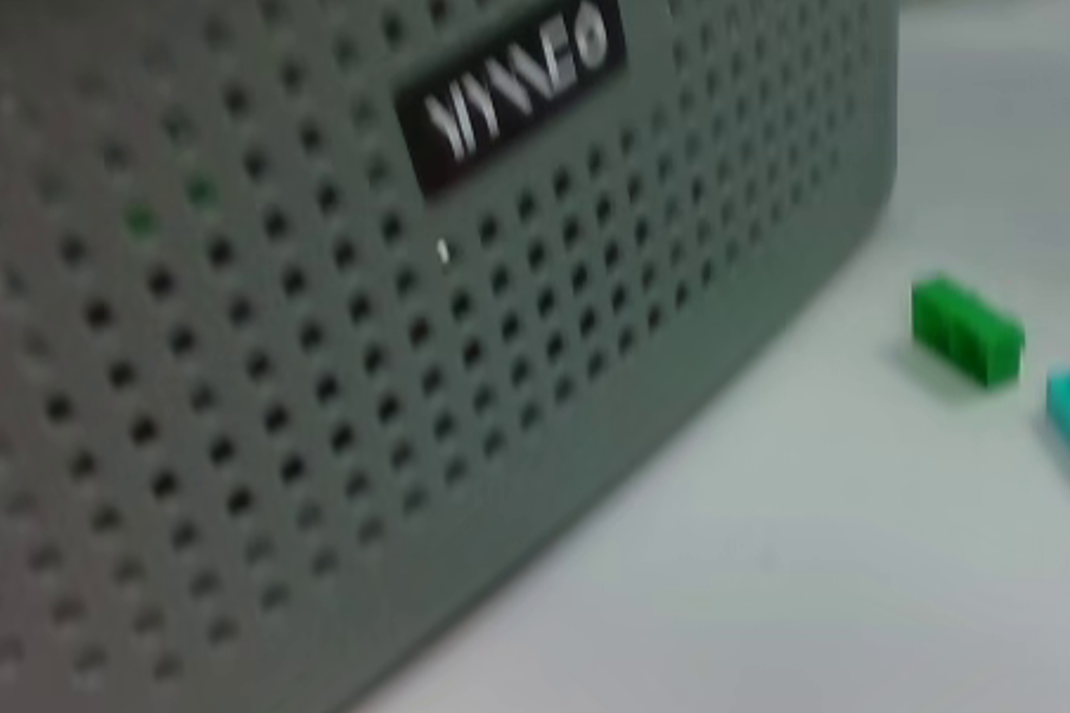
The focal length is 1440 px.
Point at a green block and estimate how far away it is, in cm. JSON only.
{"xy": [981, 339], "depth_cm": 34.1}
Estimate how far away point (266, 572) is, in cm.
24.4
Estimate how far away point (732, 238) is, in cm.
33.0
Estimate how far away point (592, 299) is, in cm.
29.2
